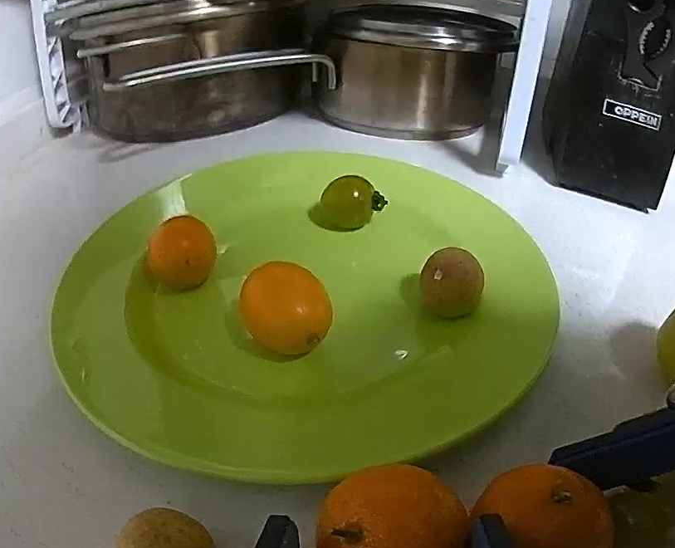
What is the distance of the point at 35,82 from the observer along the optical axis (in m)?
0.403

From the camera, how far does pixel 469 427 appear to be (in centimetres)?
15.0

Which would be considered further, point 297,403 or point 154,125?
point 154,125

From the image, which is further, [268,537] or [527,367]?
[527,367]

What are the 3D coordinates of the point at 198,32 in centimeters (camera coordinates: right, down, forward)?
(-10.1, -18.0, 33.5)

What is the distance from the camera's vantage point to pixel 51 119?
41.1 cm

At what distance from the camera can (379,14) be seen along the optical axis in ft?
1.186

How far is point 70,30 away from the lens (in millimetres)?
349

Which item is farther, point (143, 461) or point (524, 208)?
point (524, 208)

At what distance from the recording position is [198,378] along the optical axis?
0.181 meters

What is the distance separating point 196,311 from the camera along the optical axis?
0.214 metres

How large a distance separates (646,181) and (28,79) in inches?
20.59

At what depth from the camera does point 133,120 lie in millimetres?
380

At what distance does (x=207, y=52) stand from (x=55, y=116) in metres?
0.175

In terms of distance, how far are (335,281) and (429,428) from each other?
96 millimetres

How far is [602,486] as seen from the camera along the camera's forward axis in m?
0.127

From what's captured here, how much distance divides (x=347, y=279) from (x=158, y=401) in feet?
0.340

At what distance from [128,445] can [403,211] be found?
0.187m

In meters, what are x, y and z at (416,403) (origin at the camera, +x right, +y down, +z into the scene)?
(0.026, 0.042, 0.163)

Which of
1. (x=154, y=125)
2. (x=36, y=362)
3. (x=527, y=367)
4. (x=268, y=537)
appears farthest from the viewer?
(x=154, y=125)

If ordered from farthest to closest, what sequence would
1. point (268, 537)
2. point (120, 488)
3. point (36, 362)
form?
point (36, 362) > point (120, 488) > point (268, 537)

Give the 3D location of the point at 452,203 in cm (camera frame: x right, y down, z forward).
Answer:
(6.1, -3.9, 27.0)

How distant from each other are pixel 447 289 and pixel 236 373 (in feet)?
0.289
